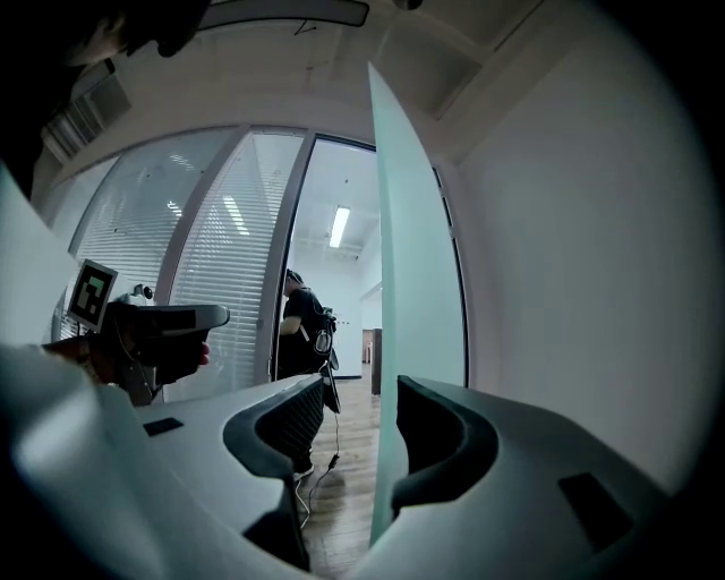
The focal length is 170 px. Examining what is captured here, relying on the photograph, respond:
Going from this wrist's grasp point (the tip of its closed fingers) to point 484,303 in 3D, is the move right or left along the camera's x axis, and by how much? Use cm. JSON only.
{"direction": "right", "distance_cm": 71.8}

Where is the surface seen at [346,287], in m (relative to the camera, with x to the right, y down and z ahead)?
(-0.350, -0.093, 4.398)

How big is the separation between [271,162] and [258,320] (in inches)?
31.39

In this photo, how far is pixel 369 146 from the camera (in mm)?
939

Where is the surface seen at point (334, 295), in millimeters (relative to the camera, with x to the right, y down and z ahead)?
(-629, 110, 4279)

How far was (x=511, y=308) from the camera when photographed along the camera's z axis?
30.21 inches

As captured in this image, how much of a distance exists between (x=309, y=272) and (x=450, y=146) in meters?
3.77

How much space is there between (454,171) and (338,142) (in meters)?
0.95

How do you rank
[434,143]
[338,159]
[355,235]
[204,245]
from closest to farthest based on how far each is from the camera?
[204,245] → [434,143] → [338,159] → [355,235]

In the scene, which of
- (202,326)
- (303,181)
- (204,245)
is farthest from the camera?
(303,181)

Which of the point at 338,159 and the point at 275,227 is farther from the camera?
the point at 338,159

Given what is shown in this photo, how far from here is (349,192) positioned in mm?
2816

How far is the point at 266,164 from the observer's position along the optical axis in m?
0.70

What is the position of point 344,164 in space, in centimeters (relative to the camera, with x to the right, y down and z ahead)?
(-22.7, -196.4, 230.1)

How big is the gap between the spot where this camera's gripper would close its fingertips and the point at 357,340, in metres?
4.23

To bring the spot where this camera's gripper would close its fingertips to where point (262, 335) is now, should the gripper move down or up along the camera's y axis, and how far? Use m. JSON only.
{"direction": "down", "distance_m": 0.102}

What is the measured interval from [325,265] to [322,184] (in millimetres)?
2113

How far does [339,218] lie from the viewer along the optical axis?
2.55 metres

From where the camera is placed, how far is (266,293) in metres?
0.56

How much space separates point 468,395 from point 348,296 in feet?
14.19

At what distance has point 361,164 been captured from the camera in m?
2.29

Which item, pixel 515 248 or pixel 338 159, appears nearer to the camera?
pixel 515 248

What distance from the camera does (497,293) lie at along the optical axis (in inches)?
33.82

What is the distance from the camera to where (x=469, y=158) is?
3.356 feet

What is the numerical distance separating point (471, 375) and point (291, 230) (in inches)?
43.15

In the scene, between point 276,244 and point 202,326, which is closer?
point 202,326

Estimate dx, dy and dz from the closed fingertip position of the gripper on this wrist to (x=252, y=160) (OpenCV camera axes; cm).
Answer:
(-56.1, -74.4, 57.6)
